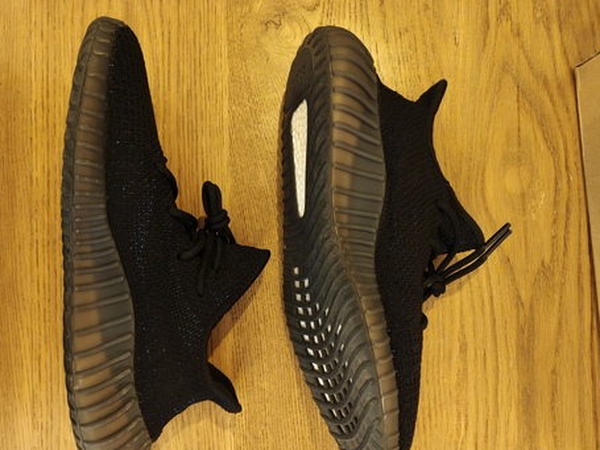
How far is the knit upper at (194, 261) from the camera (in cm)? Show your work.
Edges: (126, 25), (186, 407)
Actual size ≈ 26.5 cm
Apparent size = sqrt((186 - 126)^2 + (407 - 25)^2) = 387 px
Focal length ≈ 470 px
Distance from the camera = focal length * actual size / apparent size = 470 * 26.5 / 387 = 32.2 cm
